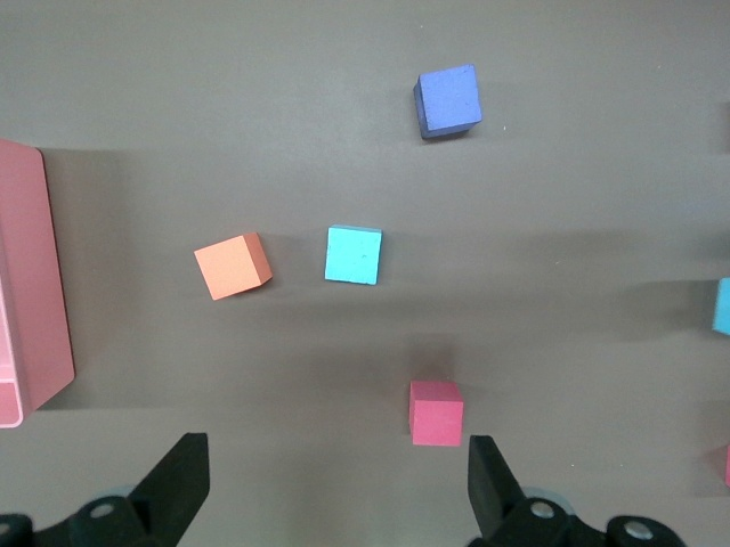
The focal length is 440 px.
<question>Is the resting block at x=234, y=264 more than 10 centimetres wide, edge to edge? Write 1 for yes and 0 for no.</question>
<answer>0</answer>
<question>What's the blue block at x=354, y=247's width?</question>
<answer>Approx. 5.7 centimetres.</answer>
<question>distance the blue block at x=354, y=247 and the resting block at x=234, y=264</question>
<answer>Approx. 13.5 centimetres.</answer>
